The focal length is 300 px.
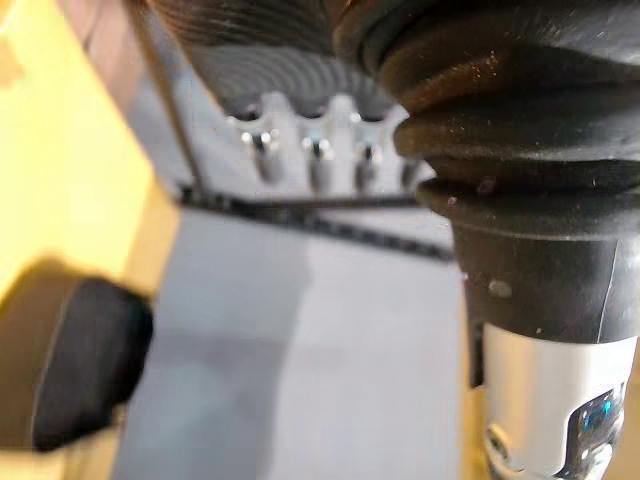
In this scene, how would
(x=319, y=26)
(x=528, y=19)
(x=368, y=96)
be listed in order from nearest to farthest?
(x=528, y=19) < (x=319, y=26) < (x=368, y=96)

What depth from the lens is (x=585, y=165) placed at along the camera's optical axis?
0.047 meters

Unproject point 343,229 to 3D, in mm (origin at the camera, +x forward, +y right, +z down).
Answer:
(680, 35, -42)

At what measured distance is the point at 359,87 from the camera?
8.8 centimetres

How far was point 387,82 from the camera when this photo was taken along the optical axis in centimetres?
6.7

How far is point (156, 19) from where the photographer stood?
22.9 cm

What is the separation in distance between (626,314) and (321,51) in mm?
80

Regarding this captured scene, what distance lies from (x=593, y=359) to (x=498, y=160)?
36 millimetres

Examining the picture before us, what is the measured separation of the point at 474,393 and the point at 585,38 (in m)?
0.064

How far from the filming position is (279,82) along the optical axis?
0.287 feet

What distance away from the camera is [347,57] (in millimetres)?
68

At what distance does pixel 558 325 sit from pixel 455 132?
0.037 metres

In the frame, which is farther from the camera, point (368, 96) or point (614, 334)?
point (368, 96)

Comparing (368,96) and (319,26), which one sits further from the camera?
(368,96)

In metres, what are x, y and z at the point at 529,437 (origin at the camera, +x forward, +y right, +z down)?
(0.056, 0.037, 0.035)

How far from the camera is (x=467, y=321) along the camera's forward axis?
6.5cm

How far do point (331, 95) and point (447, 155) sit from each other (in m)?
0.050

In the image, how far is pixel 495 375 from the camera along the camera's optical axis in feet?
0.196

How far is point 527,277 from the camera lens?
52mm

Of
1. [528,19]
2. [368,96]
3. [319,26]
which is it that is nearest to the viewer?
[528,19]

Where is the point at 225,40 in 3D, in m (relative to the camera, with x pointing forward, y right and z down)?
(0.072, -0.024, -0.049)

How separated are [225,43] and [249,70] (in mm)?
10
